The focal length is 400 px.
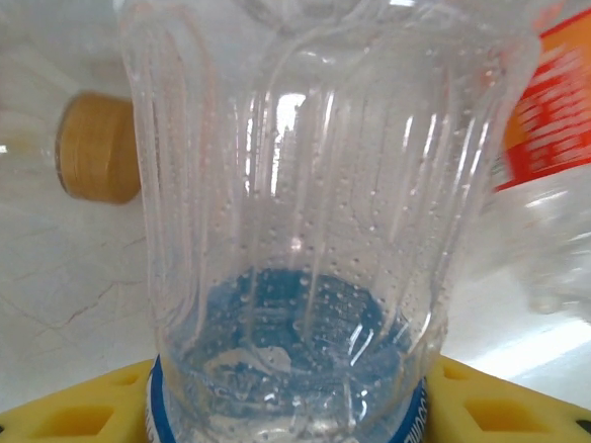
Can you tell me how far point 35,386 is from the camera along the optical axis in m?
0.170

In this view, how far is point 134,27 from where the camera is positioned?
0.539 feet

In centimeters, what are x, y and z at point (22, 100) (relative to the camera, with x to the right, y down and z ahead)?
(-12.2, -5.4, 17.3)

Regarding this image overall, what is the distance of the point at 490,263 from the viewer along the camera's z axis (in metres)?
0.160

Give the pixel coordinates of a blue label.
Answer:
(288, 291)

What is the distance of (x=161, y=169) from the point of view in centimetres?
15.5

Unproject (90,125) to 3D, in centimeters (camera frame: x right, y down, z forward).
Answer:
(-6.7, -3.2, 12.9)

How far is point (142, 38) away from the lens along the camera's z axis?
6.36 inches

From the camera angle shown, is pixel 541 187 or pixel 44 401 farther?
pixel 541 187

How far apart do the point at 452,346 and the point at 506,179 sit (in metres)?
0.070

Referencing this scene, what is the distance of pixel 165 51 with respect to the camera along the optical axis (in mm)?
155

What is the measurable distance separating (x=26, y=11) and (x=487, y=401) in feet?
0.737

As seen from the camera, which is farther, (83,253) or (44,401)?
(83,253)

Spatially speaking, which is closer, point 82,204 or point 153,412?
point 153,412

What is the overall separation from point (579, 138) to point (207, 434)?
0.383ft

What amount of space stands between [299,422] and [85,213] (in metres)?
0.147

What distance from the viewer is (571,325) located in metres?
0.157

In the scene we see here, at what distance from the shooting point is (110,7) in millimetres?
172
